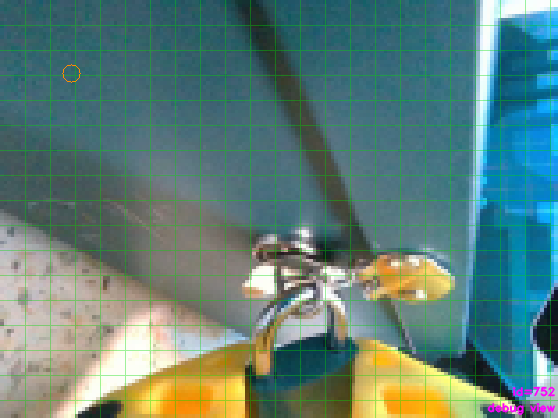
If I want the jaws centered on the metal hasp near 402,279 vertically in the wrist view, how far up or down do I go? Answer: Up 3.1 centimeters.
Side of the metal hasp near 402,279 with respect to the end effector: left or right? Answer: Right.
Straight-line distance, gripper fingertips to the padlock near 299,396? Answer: 1.8 centimeters.
